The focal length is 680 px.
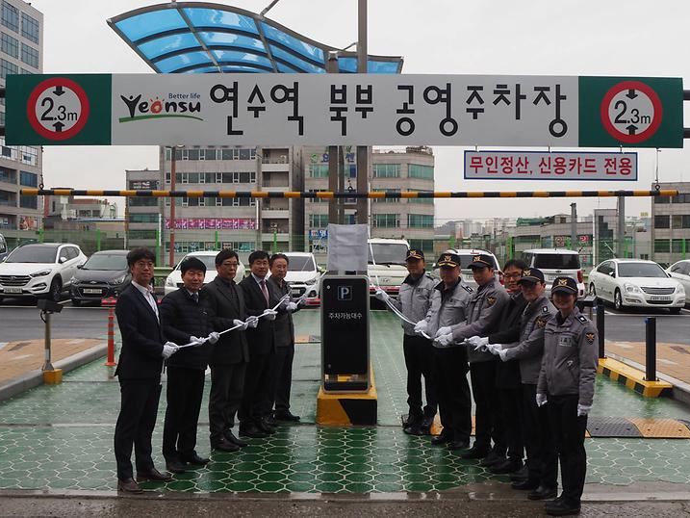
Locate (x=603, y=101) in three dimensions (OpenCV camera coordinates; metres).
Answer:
(2.87, -1.75, 7.58)

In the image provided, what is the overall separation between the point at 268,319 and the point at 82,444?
83.0 inches

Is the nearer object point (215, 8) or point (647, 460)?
point (647, 460)

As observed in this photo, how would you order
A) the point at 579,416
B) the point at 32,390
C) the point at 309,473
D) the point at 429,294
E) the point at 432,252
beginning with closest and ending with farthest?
the point at 579,416 → the point at 309,473 → the point at 429,294 → the point at 32,390 → the point at 432,252

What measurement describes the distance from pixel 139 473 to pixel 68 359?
17.8 feet

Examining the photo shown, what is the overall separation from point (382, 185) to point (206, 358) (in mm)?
70975

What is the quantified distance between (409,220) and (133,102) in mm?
64296

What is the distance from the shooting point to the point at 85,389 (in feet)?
28.6

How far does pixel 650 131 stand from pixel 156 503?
637 centimetres

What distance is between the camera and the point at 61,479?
5.38 metres

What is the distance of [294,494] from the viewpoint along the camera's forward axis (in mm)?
5134

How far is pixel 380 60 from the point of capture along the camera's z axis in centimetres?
1056

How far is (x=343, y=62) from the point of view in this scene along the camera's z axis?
30.1 ft

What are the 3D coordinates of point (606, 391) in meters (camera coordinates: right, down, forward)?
(3.45, 1.75, 9.00)

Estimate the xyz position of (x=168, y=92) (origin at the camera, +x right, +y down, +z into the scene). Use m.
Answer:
(-1.96, -1.84, 7.47)

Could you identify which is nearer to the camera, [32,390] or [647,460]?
[647,460]

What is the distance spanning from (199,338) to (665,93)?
5.76 m

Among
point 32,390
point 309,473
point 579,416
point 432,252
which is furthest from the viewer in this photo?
point 432,252

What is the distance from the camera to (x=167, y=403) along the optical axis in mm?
5670

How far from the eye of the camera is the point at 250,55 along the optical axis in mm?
11010

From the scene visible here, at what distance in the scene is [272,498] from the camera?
5056 mm

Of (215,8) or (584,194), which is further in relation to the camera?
(215,8)

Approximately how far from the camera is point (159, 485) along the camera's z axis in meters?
5.29
